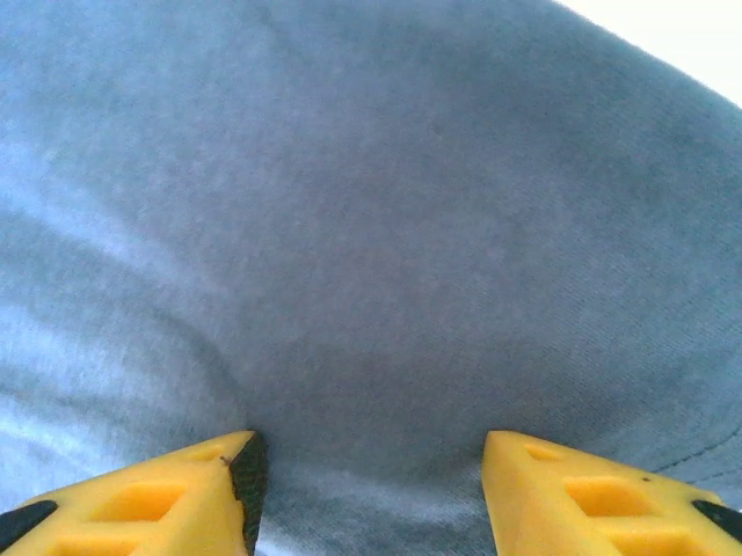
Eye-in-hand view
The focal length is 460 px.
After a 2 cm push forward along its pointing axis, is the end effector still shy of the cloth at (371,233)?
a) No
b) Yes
a) No
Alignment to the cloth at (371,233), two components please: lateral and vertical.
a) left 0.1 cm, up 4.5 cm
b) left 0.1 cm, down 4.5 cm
a) left 0.1 cm, up 4.5 cm
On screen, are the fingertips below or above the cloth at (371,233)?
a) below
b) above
a) below
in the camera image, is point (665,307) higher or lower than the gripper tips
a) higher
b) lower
a) higher
